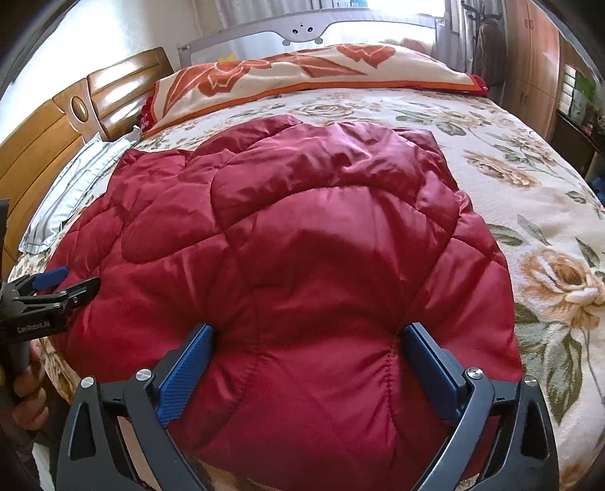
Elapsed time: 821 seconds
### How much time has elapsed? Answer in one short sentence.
821 seconds have elapsed.

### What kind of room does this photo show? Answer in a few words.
A bedroom

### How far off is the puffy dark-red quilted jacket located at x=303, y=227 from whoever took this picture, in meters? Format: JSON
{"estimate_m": 0.115}

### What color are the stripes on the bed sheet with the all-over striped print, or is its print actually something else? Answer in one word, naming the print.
Floral

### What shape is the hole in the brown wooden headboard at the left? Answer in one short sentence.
It is roughly round.

